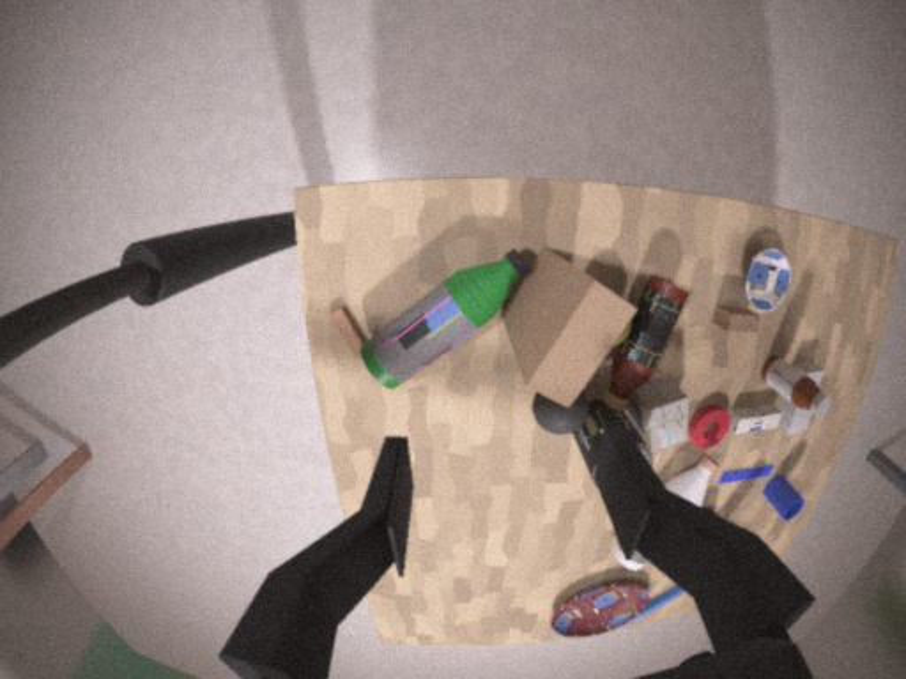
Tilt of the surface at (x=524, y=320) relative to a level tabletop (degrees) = 90°
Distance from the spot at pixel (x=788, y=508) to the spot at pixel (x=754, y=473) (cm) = 9.9 centimeters
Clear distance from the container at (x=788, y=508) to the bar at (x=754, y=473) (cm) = 1.9 centimeters
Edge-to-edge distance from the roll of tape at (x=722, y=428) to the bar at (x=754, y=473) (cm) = 9.4 centimeters
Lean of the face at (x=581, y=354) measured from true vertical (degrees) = 90°
